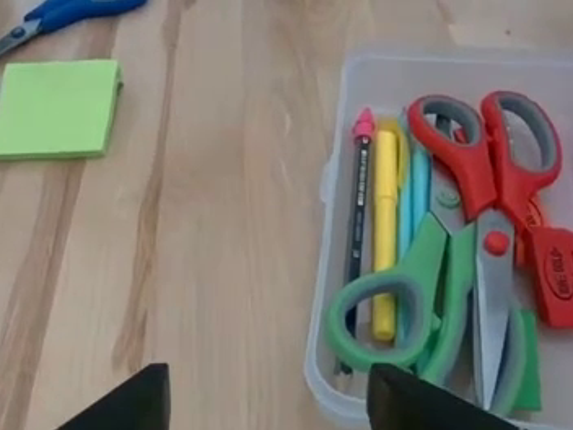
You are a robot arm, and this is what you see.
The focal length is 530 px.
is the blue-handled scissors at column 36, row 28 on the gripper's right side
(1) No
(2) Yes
1

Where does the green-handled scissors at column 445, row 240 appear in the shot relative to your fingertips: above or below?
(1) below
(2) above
2

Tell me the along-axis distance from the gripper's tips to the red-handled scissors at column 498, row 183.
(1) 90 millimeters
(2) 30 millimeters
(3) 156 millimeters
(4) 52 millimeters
3

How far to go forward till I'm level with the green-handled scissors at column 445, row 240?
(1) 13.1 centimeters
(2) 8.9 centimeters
1

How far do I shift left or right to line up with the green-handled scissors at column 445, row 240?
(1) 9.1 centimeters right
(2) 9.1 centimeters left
1

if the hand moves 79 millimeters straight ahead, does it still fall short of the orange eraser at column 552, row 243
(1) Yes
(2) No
1

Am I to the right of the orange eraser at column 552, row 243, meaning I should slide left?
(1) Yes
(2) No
2

